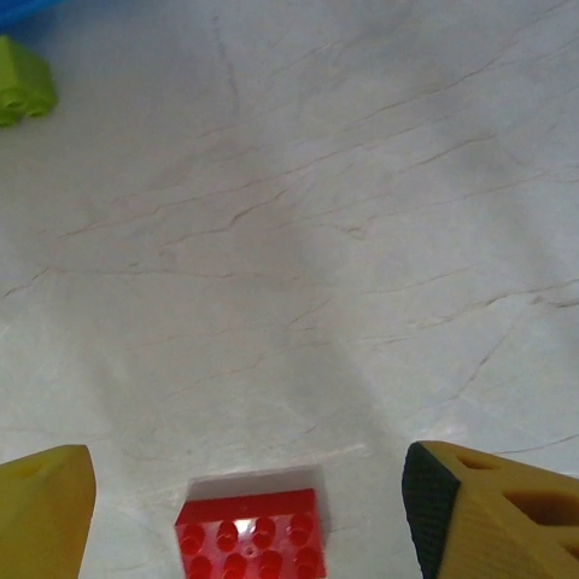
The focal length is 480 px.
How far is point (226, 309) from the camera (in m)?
0.22
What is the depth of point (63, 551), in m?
0.08
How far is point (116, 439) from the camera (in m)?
0.23
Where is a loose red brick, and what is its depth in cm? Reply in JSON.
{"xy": [251, 537], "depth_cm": 20.6}
